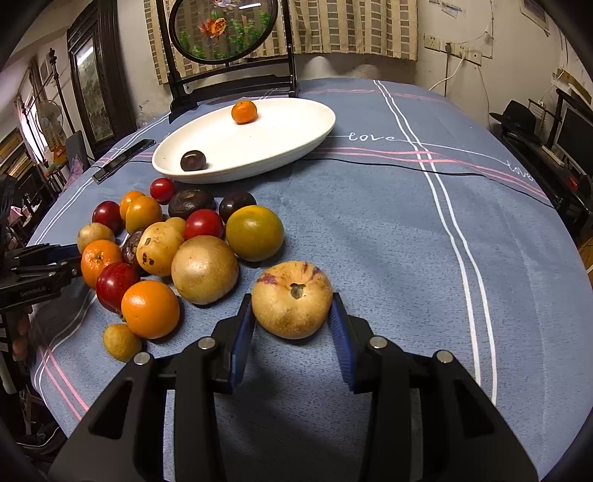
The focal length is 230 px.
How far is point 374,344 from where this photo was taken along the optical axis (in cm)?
7.4

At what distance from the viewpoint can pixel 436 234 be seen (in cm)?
15.4

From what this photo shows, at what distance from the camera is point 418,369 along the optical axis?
0.06 meters

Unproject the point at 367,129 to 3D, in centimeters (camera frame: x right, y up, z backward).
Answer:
(10.5, 16.0, -28.7)

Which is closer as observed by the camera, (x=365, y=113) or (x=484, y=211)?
(x=484, y=211)

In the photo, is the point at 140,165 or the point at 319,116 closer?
the point at 319,116

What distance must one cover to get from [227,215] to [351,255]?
10.0 centimetres

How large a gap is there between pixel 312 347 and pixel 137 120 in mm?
1880

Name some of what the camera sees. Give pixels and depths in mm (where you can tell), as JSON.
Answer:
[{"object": "round yellow-tan fruit", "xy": [292, 299], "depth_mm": 102}, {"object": "blue tablecloth", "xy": [389, 237], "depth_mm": 157}, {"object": "white oval dish", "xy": [304, 137]}]

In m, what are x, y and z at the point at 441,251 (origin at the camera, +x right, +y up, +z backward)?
(0.109, -0.007, -0.143)

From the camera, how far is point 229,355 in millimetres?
70

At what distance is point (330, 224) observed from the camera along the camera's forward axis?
17.0 cm

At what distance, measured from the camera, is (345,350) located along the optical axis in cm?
7.7

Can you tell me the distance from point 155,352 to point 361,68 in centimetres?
126.3

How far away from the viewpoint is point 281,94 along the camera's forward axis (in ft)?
1.69

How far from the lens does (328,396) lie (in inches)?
3.72

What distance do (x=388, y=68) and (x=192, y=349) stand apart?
1.26m

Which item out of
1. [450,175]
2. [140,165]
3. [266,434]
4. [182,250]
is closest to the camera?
[266,434]
